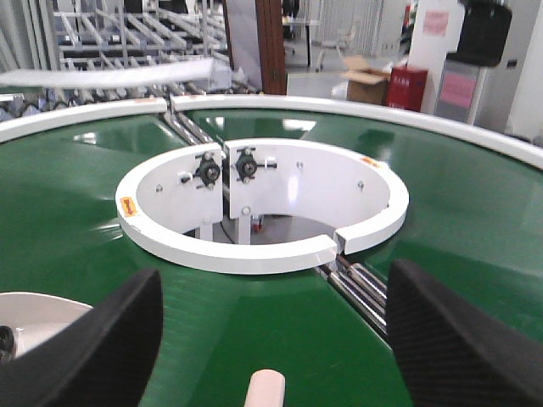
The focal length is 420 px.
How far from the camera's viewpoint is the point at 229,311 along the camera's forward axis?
0.62 m

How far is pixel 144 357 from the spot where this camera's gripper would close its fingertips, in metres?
0.04

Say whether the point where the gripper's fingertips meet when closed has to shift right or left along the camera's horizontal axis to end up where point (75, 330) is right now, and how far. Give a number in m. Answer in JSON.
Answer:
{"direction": "left", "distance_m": 0.043}

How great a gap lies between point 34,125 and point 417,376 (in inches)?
55.85

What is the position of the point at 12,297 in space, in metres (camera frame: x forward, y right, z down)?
(0.560, -0.348, 0.142)

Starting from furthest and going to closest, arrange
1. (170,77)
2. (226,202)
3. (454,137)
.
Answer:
(170,77)
(454,137)
(226,202)

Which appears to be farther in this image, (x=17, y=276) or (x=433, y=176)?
(x=433, y=176)

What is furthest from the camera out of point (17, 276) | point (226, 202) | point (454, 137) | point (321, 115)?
point (321, 115)

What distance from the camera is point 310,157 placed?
119.2cm

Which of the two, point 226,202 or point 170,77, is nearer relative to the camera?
point 226,202

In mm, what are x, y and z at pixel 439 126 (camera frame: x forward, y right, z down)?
(1495, 594, -229)

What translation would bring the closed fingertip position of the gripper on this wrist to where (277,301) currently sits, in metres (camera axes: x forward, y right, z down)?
(0.527, 0.006, 0.141)

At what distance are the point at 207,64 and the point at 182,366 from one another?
1.69 m

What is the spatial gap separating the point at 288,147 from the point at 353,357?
735 millimetres

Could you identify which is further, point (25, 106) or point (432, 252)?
point (25, 106)

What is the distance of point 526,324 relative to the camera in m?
0.64

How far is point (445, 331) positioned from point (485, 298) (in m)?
0.68

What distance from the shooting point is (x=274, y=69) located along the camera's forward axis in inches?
82.26

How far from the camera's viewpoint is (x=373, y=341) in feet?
1.92

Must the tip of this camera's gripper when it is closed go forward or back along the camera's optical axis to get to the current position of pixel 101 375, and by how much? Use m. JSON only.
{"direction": "back", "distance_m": 0.028}

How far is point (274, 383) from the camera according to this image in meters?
0.45

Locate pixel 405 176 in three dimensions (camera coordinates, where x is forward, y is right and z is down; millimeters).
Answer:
(1126, 358, -38)

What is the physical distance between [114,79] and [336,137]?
1159 mm

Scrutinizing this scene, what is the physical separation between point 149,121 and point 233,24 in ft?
3.52

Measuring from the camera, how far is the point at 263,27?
199.0 cm

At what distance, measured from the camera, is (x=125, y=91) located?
195.6cm

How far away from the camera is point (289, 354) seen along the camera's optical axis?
55.6 centimetres
